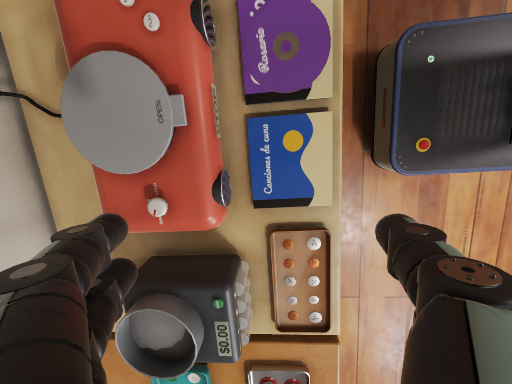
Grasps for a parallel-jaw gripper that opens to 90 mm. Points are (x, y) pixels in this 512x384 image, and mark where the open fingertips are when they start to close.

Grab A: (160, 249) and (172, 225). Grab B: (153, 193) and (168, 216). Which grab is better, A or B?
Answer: B

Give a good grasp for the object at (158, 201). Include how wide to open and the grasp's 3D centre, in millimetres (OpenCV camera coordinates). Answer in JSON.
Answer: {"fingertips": [[151, 190], [171, 218]], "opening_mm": 47, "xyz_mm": [-129, 17, 326]}

